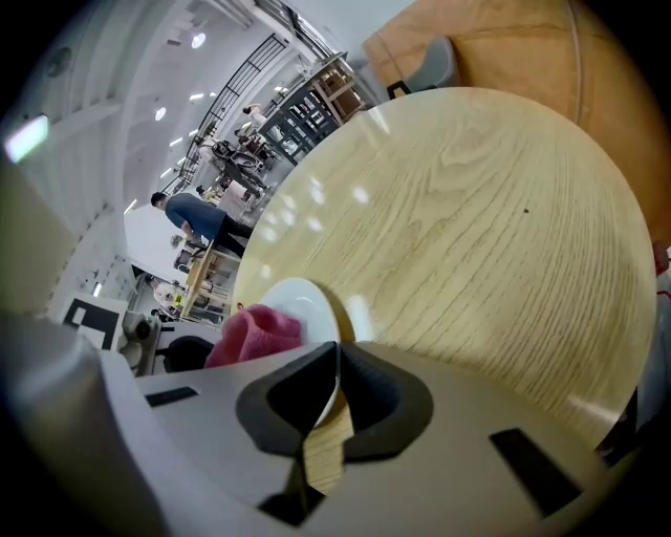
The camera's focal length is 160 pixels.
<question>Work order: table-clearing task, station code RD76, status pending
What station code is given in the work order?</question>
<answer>The station code is RD76.</answer>
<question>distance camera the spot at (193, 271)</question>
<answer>164.9 centimetres</answer>
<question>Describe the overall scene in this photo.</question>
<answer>A gripper with dark fingers is held over a round, light wood-grain table with a white plate and a pink cloth near its edge. Behind it is a large, bright indoor space with white walls, ceiling lights and a dark railing. A person in a blue top leans over another table, and more people and furniture are further back.</answer>
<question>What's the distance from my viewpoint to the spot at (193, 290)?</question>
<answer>139.7 centimetres</answer>
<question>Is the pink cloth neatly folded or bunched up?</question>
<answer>Bunched up</answer>
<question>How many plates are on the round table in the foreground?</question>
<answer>There is one plate on the round table.</answer>
